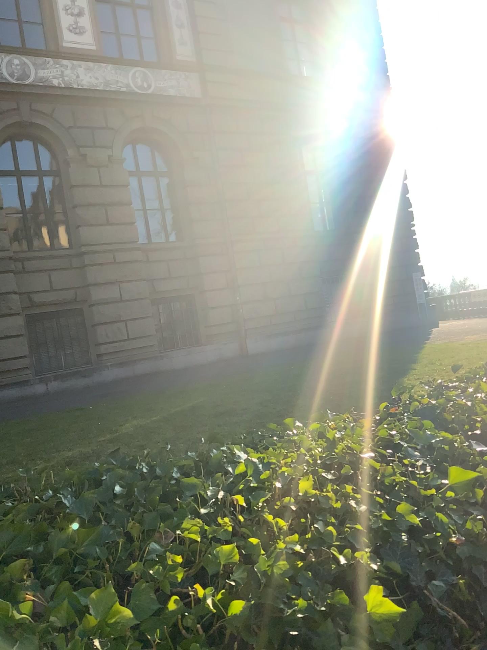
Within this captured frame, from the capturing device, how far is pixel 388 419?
1.54 m

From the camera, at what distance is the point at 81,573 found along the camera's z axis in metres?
0.83

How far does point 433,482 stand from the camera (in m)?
1.10

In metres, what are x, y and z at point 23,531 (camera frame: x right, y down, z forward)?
(-0.38, 0.37, 0.94)

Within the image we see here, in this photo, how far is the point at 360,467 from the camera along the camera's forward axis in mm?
1166

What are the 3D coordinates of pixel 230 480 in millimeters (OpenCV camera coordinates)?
(-23, 329, 1097)

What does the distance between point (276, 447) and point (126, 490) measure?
1.28 feet

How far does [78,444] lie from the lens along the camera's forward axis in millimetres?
4734

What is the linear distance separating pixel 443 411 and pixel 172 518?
936mm

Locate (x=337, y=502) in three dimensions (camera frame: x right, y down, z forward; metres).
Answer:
(0.18, 0.35, 1.02)

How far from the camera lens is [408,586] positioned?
846 mm

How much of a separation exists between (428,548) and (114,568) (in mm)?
531

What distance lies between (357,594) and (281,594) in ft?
0.42

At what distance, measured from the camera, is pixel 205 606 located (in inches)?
30.5

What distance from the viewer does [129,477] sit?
110 cm

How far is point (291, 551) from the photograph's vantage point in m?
0.87
